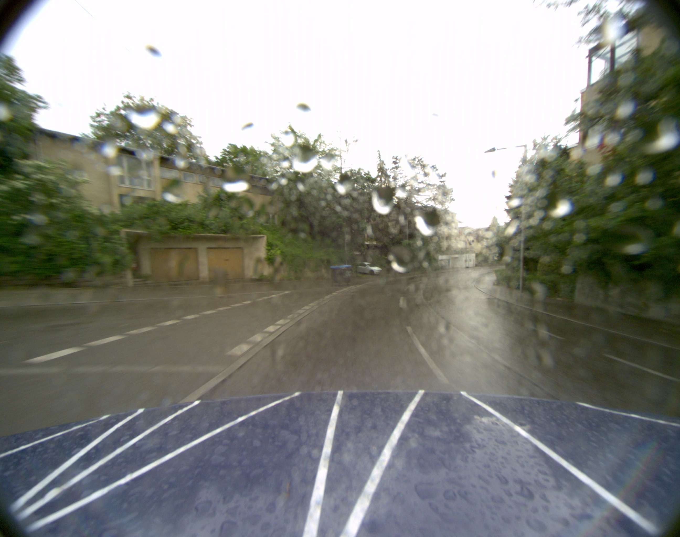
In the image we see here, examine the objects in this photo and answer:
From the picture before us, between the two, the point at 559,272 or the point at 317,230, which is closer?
the point at 559,272

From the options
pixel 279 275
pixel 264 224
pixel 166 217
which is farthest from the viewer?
pixel 264 224

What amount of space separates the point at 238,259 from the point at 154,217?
17.8 feet

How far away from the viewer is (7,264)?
28.8 ft

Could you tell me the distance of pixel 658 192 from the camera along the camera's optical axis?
213 inches

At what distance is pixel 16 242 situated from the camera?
9.09 metres

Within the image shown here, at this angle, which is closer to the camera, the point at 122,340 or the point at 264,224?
the point at 122,340

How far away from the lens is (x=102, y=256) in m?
10.7

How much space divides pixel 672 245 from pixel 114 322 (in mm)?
12864

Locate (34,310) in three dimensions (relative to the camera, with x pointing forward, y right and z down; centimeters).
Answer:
(696, -893, 115)

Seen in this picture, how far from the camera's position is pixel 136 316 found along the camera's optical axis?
22.7 feet

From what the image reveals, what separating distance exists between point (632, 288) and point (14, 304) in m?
18.8

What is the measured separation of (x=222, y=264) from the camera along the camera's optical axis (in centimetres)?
1643

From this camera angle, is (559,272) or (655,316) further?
(559,272)

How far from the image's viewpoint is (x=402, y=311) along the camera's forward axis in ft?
27.7

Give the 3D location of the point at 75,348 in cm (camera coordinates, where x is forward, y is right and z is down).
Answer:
(430, -478, 140)

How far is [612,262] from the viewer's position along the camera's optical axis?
7054mm

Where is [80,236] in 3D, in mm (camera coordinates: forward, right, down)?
(10145, -11072, -1481)

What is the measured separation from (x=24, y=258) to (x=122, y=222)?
4584 mm

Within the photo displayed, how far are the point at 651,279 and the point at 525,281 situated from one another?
23.4 feet

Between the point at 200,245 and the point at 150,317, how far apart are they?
9644mm

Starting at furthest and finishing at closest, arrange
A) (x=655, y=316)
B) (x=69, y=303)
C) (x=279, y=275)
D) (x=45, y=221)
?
(x=279, y=275) > (x=45, y=221) > (x=69, y=303) > (x=655, y=316)

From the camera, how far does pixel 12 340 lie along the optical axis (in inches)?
180
